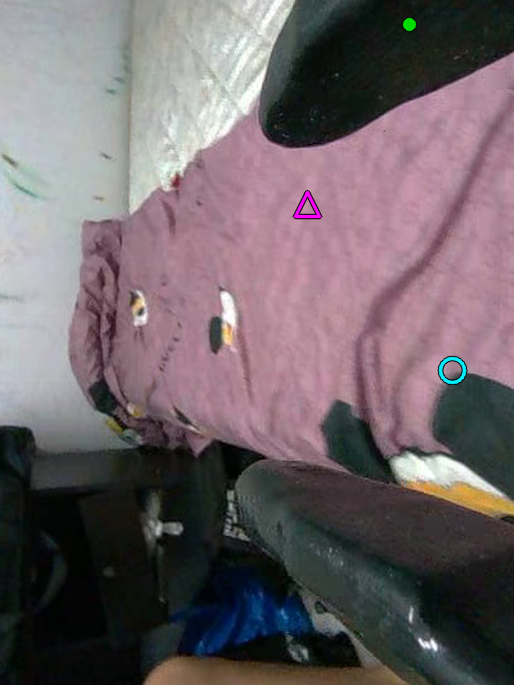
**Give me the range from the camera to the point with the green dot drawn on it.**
roughly 6.8 cm

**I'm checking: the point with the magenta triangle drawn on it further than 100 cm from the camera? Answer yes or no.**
no

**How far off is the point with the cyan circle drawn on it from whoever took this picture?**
roughly 34.7 cm

